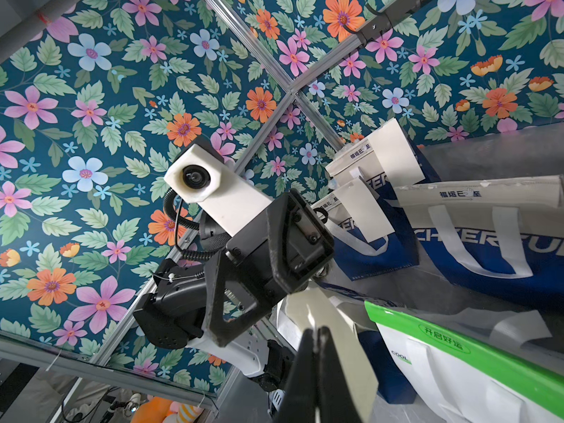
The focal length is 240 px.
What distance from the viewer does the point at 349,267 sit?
0.629m

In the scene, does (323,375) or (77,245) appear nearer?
(323,375)

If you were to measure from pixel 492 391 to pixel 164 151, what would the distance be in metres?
0.875

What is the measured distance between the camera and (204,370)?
0.911 metres

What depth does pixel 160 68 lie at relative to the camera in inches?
29.80

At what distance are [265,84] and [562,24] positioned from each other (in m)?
0.785

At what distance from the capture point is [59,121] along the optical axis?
0.686 m

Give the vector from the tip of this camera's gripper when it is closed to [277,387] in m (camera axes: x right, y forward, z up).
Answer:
(-0.020, 0.517, -0.365)

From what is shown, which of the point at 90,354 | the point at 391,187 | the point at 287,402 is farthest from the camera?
the point at 90,354

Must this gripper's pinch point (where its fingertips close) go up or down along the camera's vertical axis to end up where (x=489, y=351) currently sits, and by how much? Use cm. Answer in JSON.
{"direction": "down", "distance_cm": 6.6}

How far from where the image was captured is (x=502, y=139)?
1.796 feet

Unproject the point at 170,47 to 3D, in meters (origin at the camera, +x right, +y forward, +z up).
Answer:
(-0.334, 0.761, 0.471)

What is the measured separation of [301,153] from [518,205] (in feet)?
2.649

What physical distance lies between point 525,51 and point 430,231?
42.4 centimetres

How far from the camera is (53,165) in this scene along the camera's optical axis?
2.273 feet

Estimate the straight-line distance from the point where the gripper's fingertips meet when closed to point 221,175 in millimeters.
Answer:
149

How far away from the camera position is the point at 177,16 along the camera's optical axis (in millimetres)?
758

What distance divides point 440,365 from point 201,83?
0.900m

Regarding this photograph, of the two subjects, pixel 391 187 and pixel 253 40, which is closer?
pixel 391 187

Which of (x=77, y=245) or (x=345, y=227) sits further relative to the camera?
(x=77, y=245)

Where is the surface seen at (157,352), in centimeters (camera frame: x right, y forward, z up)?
(-39.9, 83.8, -42.8)

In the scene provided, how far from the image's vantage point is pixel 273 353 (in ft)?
2.031

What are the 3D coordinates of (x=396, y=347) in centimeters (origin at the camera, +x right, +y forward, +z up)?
(15.3, 30.2, -16.8)

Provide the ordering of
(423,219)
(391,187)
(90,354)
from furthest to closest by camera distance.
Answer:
(90,354) → (391,187) → (423,219)

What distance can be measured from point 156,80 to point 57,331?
71.3 centimetres

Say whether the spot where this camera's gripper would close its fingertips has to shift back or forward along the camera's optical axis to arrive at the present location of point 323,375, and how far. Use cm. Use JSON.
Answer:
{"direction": "back", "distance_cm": 2.4}

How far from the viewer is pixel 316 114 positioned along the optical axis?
96.0 cm
